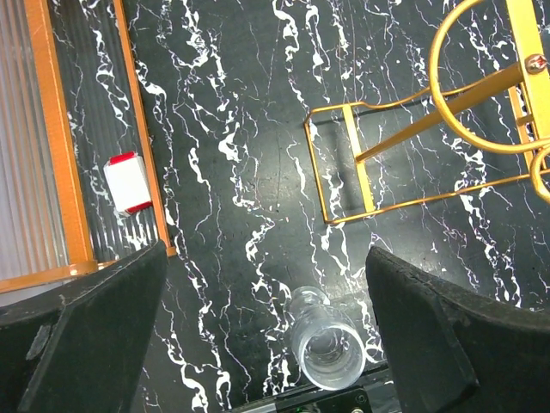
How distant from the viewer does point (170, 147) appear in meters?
0.486

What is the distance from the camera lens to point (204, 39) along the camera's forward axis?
0.497m

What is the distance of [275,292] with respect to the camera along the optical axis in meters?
0.478

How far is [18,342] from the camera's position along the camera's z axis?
0.204 feet

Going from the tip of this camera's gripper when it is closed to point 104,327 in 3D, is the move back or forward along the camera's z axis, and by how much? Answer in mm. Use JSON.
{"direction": "back", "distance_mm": 55}

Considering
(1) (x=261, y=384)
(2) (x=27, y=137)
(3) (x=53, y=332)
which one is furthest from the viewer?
(1) (x=261, y=384)

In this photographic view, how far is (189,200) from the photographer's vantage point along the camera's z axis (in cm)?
48.2

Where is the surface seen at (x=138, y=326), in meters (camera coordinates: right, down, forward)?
(-0.046, 0.041, 0.118)

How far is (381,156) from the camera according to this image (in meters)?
0.493

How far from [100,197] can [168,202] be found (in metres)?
0.097

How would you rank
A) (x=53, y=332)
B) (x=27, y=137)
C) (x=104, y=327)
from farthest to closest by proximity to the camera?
1. (x=27, y=137)
2. (x=104, y=327)
3. (x=53, y=332)

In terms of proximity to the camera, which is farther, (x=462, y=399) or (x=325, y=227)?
(x=325, y=227)

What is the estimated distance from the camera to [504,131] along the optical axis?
500mm

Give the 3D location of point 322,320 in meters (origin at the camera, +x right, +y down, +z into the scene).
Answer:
(0.050, 0.104, 0.313)

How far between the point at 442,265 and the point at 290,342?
9.67 inches

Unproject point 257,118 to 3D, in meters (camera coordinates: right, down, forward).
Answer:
(-0.016, -0.132, 0.491)

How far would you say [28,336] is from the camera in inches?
2.55

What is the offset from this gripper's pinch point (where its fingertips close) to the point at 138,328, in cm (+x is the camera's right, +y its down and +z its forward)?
(-4.4, 2.3, -3.1)

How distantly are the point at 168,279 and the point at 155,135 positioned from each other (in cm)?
20.7

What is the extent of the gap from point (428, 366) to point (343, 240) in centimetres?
39.9

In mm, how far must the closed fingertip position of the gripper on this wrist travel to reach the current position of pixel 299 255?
339

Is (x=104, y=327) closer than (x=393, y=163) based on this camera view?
Yes

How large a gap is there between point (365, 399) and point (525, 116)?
44.8 cm

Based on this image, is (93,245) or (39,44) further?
(93,245)

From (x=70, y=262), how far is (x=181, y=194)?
0.626ft

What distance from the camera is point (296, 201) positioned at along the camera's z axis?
1.593 ft

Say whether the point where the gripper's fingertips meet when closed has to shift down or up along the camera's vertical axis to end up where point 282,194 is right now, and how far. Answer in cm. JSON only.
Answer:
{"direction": "up", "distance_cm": 4.0}
